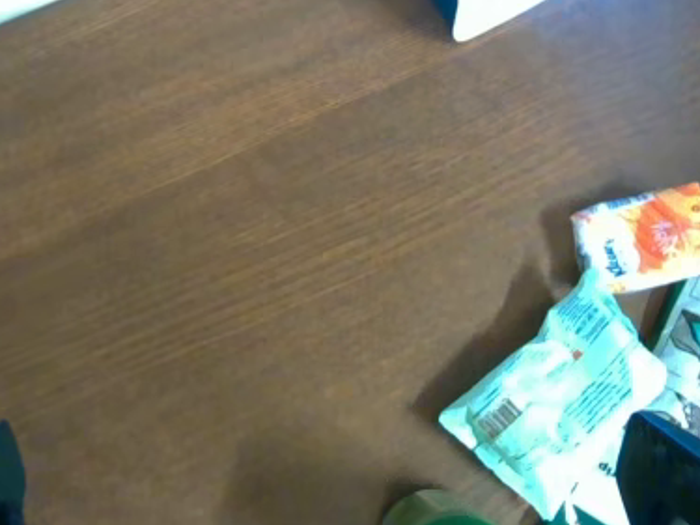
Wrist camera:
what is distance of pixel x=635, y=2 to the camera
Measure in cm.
42.1 cm
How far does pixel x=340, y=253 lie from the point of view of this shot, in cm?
38.3 cm
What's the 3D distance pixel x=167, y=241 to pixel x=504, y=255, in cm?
21.4 cm
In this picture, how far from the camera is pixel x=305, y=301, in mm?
377 mm
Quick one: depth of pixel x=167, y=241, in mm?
377 mm
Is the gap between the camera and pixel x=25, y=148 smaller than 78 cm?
Yep
